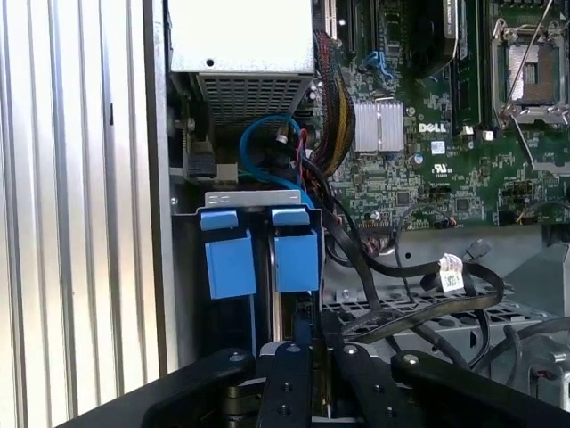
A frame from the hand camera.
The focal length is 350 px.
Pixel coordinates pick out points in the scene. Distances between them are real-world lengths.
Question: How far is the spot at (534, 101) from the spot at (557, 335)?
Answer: 23.0 cm

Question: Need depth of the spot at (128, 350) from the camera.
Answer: 31.0 cm

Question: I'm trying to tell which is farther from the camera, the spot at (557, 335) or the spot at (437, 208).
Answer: The spot at (437, 208)

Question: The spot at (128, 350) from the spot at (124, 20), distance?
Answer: 29.0 cm

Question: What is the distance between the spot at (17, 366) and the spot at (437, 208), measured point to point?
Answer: 39.0 cm

